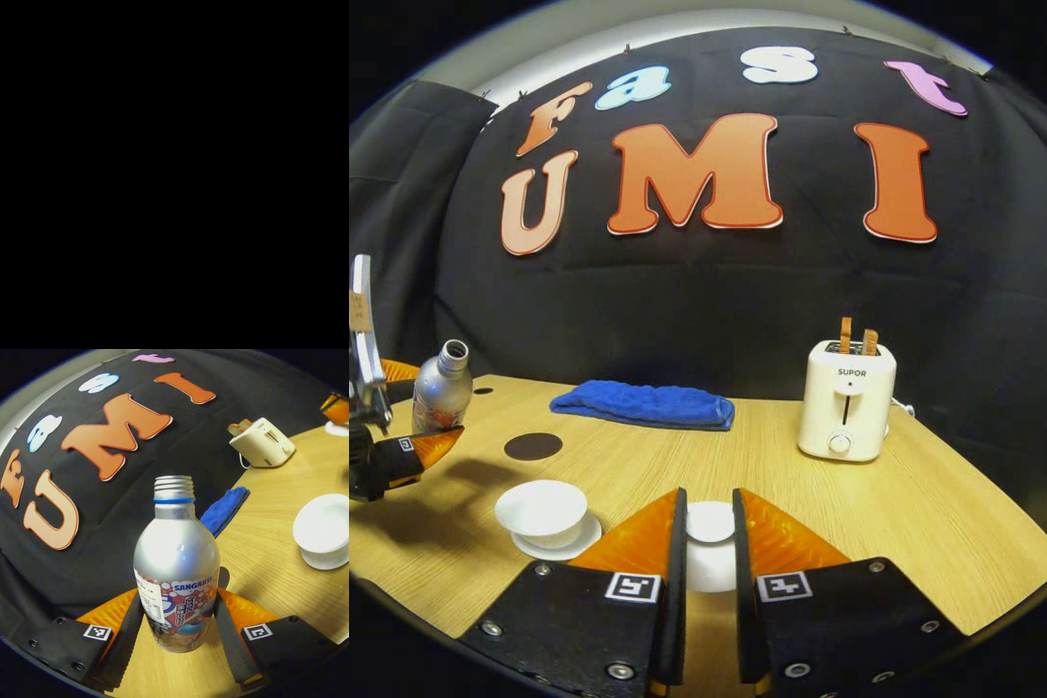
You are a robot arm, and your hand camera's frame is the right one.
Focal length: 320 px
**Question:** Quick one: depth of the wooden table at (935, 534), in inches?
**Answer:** Looks like 7.2 in.

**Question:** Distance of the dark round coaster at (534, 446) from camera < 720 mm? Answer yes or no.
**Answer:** Yes

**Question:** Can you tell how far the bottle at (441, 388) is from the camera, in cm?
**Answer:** Roughly 21.9 cm from the viewpoint.

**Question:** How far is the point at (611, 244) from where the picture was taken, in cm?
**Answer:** Around 65.5 cm.

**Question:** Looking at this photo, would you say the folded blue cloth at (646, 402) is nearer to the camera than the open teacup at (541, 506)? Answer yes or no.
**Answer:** No

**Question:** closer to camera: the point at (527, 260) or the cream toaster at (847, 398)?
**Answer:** I'd say the cream toaster at (847, 398).

